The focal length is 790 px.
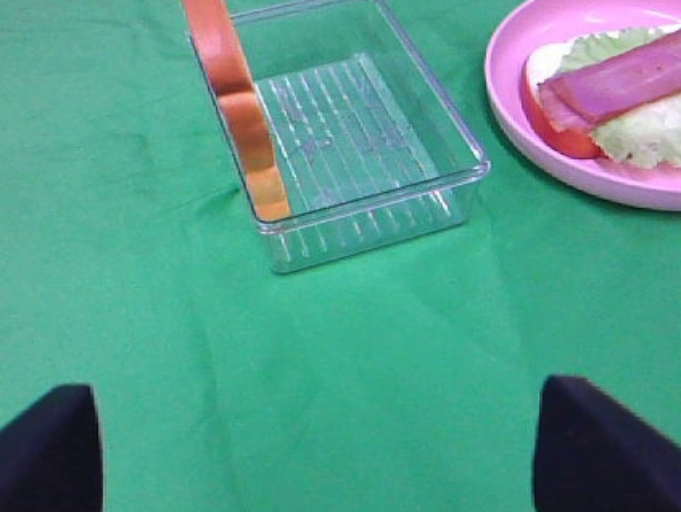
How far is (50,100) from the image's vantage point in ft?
1.792

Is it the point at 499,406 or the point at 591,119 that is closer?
the point at 499,406

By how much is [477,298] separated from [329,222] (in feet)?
0.295

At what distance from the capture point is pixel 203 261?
17.89 inches

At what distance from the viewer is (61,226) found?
47.4 cm

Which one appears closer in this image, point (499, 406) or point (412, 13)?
point (499, 406)

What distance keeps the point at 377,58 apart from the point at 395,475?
0.298 metres

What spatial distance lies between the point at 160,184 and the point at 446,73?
0.702ft

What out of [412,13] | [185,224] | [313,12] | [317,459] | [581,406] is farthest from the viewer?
[412,13]

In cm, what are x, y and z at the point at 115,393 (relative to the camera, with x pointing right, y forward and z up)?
(-11.4, 40.3, -7.0)

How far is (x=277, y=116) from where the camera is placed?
53.0 centimetres

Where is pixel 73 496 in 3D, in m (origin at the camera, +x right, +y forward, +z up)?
(-0.036, 0.107, -0.032)

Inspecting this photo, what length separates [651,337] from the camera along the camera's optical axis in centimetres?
41.8

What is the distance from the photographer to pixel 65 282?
0.447 meters

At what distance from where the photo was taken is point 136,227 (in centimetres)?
47.1

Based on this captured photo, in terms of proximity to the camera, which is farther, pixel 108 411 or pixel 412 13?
pixel 412 13

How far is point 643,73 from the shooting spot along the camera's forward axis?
48.9 centimetres

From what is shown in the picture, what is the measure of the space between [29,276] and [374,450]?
0.221 metres

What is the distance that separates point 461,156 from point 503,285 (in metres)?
0.078

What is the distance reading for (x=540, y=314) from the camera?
42.7cm

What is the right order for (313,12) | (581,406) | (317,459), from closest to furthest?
(581,406) → (317,459) → (313,12)

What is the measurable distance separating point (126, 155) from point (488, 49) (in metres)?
0.247

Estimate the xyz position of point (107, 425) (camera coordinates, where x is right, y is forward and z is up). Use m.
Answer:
(-0.115, 0.391, -0.083)
